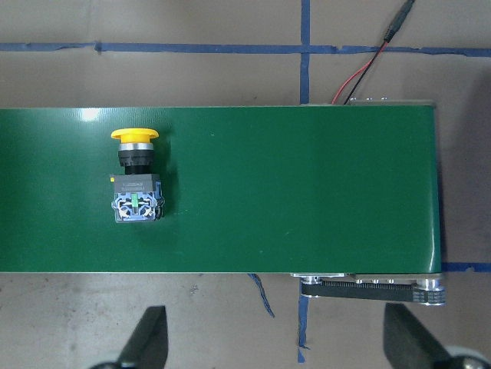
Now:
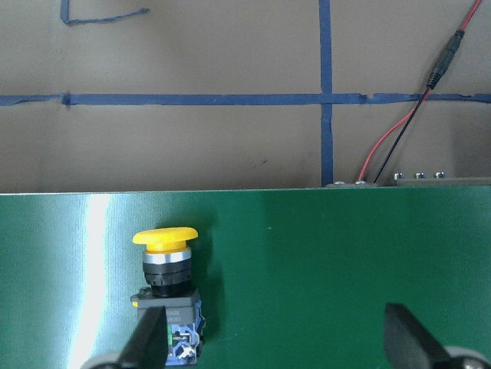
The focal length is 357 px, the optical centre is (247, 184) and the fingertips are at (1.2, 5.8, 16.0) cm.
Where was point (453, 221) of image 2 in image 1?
[393, 131]
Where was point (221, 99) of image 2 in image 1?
[221, 48]
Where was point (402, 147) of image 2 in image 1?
[363, 87]
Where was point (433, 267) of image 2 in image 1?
[372, 165]
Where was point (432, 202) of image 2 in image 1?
[377, 117]
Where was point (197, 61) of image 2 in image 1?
[203, 19]
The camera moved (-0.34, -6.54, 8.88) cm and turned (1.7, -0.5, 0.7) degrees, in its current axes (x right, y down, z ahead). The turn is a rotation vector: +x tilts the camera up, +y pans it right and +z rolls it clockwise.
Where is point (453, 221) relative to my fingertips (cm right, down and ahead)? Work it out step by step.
In image 1: (393, 131)
Lens distortion: small
Corrected for the turn = (393, 131) rotated by (-1.7, 0.5, -0.7) degrees = (395, 140)
Parallax in y = 140 − 221 = -81 px
Pixels from centre = 140 − 184 = -44 px
Depth = (focal length × move down − pixels from centre × move ahead) / parallax = (357 × (-6.54) − (-44) × 8.88) / (-81) = (-2334.78 − (-390.72)) / (-81) = -1944.06 / (-81) = 24.0 cm
Right of the camera = (x − centre x) × depth / focal length = (453 − 247) × 24.0 / 357 = 13.8 cm
Down from the camera = (y − centre y) × depth / focal length = (221 − 184) × 24.0 / 357 = 2.5 cm
From the fingertips = (right, down, depth) − fingertips = (13.8, 2.5, 24.0) − (1.2, 5.8, 16.0) = (12.6, -3.3, 8.0) cm
If I closed now, would that point be between the fingertips? no
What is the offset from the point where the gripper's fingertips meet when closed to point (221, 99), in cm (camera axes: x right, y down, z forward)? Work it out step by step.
In image 1: (221, 48)
Lens distortion: small
Corrected for the turn = (221, 48) rotated by (-1.7, 0.5, -0.7) degrees = (223, 60)
Parallax in y = 60 − 99 = -39 px
Pixels from centre = 60 − 184 = -124 px
Depth = (focal length × move down − pixels from centre × move ahead) / parallax = (357 × (-6.54) − (-124) × 8.88) / (-39) = (-2334.78 − (-1101.12)) / (-39) = -1233.66 / (-39) = 31.6 cm
Right of the camera = (x − centre x) × depth / focal length = (221 − 247) × 31.6 / 357 = -2.3 cm
Down from the camera = (y − centre y) × depth / focal length = (99 − 184) × 31.6 / 357 = -7.5 cm
From the fingertips = (right, down, depth) − fingertips = (-2.3, -7.5, 31.6) − (1.2, 5.8, 16.0) = (-3.5, -13.3, 15.6) cm
If I closed now, would that point be between the fingertips? no
